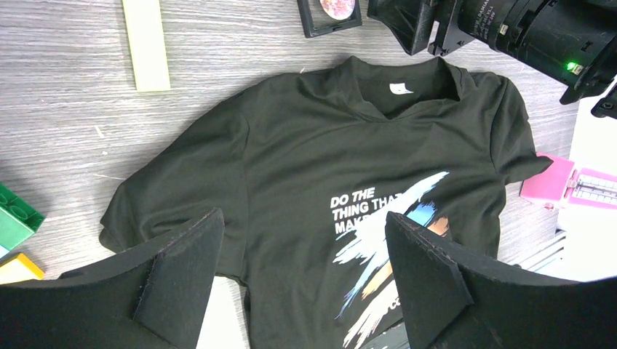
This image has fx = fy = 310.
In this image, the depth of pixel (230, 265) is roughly 0.31 meters.
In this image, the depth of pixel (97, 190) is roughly 0.26 meters.
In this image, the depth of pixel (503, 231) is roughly 0.61 meters.
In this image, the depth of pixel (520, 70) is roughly 0.52 meters.
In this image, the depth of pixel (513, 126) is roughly 0.50 meters.
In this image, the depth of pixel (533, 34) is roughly 0.22 meters.
